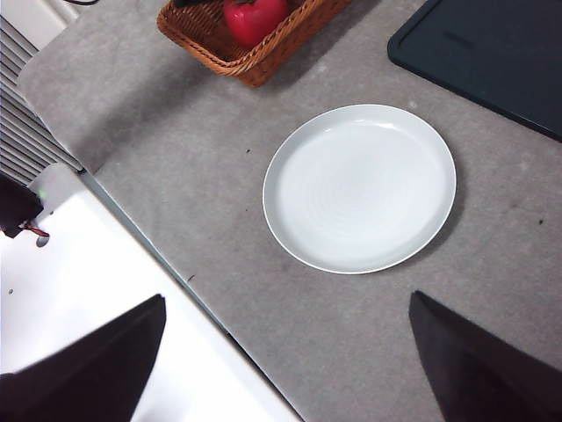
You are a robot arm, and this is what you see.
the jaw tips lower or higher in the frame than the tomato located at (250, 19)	lower
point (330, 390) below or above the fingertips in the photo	below
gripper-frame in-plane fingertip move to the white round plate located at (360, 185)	7.2cm to the right, then 4.8cm down
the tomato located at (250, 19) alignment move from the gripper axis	4.5cm to the left, then 11.2cm up
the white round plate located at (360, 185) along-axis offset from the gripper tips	27.3cm
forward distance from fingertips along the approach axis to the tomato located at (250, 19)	42.5cm
